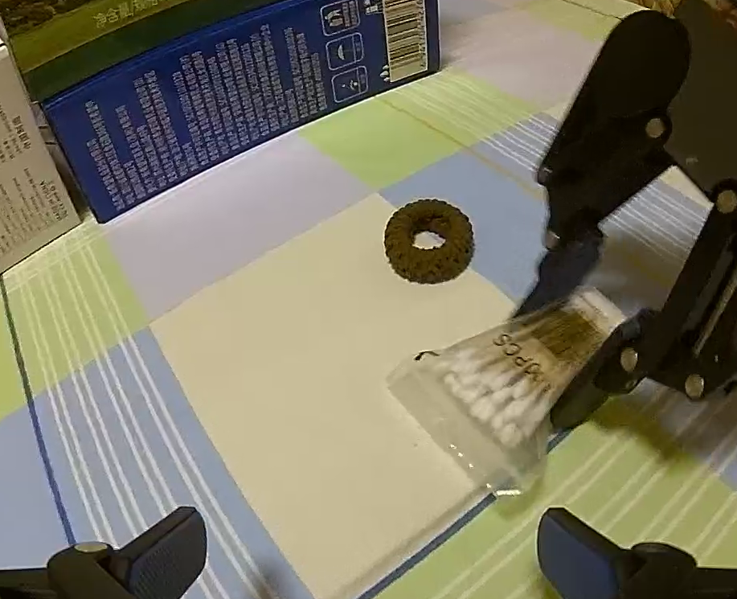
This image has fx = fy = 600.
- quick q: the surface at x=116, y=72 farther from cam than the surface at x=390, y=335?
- yep
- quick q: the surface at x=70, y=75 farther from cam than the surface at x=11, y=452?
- yep
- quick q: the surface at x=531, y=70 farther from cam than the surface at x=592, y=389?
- yep
